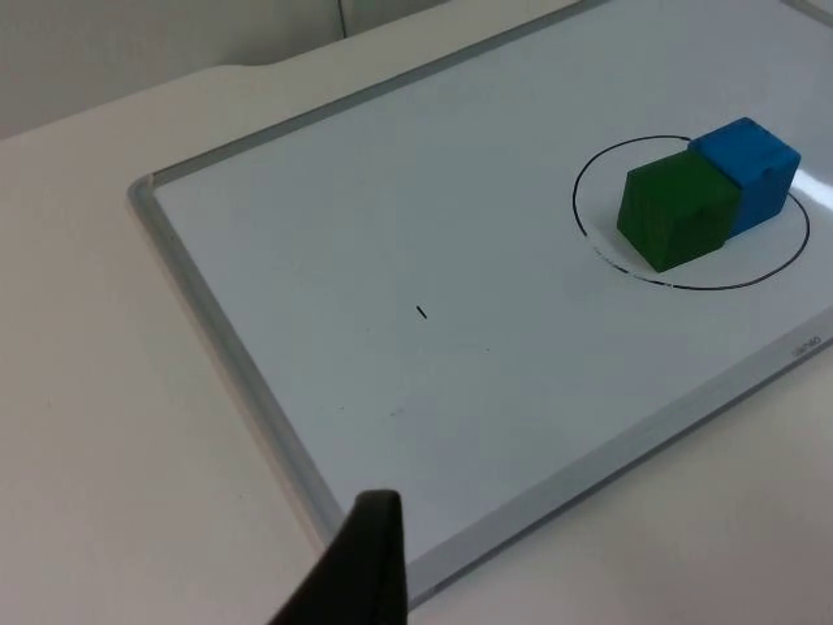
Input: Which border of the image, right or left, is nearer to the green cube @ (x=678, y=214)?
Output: right
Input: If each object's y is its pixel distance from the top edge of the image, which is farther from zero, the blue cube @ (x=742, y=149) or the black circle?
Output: the black circle
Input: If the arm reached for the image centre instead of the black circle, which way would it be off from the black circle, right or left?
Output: left
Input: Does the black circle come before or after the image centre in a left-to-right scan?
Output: after
